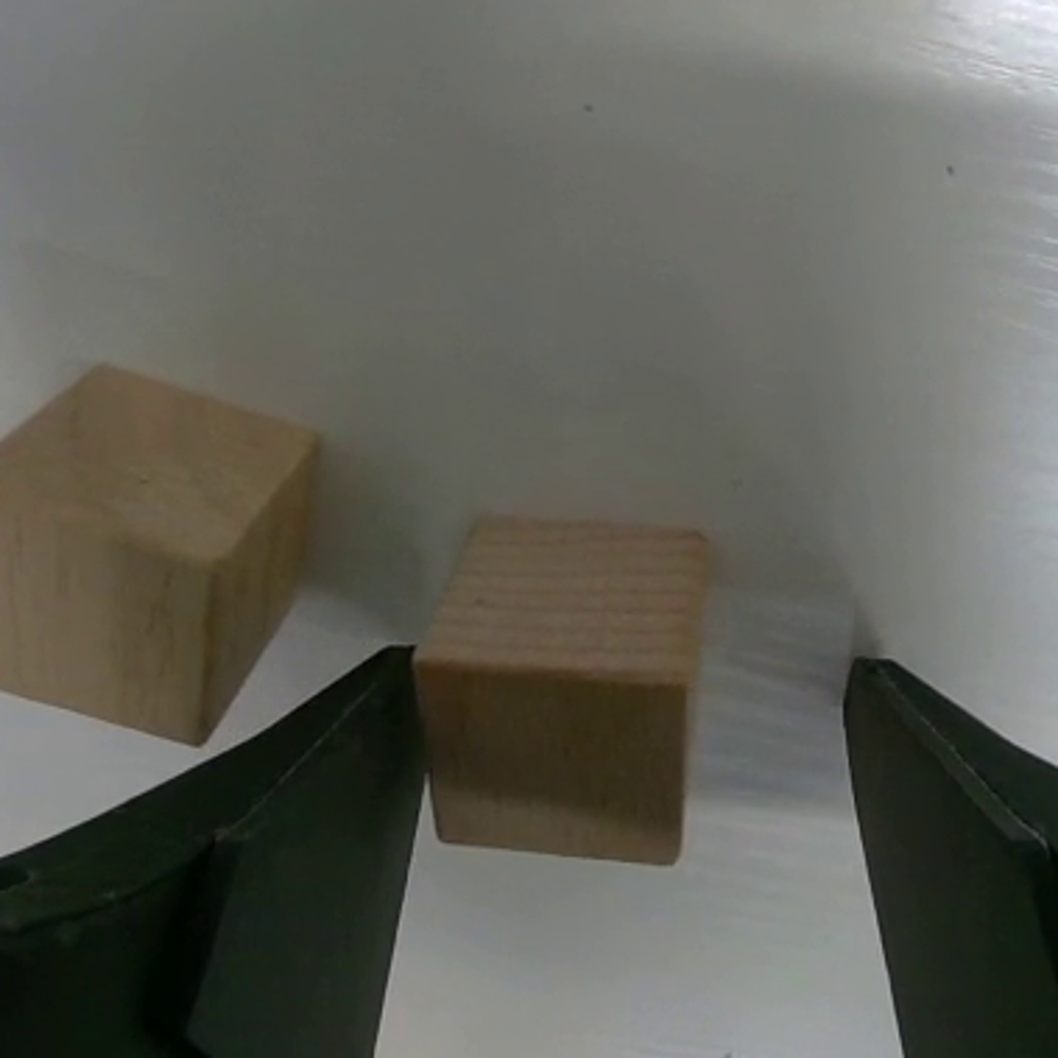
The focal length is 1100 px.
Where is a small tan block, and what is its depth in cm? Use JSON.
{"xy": [132, 531], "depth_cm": 11.4}
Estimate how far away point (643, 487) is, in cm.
13.8
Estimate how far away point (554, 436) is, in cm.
13.5
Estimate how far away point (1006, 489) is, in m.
0.133
